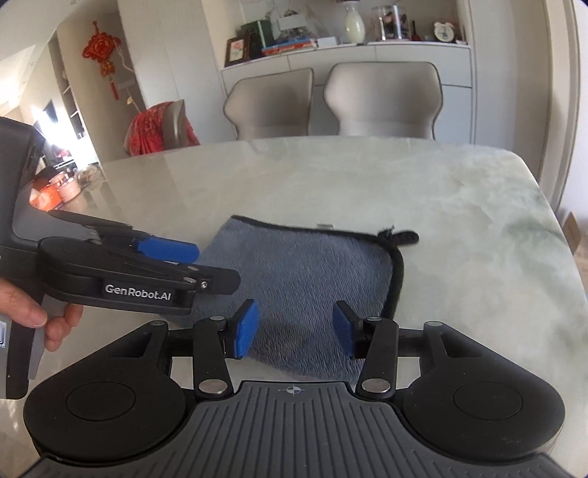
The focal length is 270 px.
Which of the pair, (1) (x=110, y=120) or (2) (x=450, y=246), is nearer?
(2) (x=450, y=246)

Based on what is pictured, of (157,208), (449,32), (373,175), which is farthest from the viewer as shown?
(449,32)

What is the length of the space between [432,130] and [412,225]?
829mm

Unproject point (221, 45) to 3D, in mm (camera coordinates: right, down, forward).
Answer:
(-420, -1115, 1215)

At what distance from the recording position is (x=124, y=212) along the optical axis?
0.478m

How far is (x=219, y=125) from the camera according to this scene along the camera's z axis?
4.948ft

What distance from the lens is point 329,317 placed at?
0.197m

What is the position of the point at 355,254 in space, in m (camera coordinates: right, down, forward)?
(0.050, 0.009, 0.231)

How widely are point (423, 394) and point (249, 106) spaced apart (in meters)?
1.281

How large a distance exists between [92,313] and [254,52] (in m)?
1.512

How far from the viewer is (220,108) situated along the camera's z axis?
56.33 inches

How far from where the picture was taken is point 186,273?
15.1cm

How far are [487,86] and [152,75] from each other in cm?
193.8

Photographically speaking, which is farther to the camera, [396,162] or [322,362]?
[396,162]

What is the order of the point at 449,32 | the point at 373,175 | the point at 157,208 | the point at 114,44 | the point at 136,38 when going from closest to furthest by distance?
the point at 373,175
the point at 157,208
the point at 449,32
the point at 136,38
the point at 114,44

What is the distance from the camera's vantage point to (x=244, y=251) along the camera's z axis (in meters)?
0.264

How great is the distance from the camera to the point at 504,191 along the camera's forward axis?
0.299 metres

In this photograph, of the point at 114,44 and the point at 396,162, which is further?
the point at 114,44

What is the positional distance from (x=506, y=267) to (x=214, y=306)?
0.271 meters

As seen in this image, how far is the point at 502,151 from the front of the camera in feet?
1.290

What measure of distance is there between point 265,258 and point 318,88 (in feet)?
3.836

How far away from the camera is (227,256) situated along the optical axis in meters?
0.263

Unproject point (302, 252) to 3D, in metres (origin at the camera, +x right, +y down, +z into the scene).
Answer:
(0.006, 0.008, 0.247)
